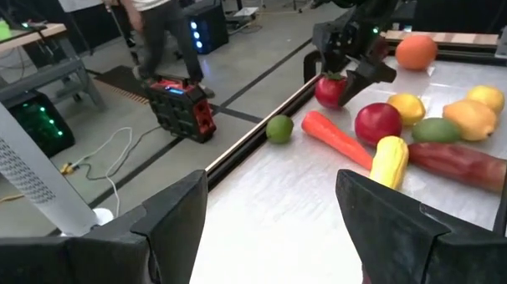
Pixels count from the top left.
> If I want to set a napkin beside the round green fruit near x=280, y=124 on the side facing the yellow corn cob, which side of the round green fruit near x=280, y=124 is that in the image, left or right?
Right.
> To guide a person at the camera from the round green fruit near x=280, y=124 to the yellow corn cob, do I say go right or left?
Right.
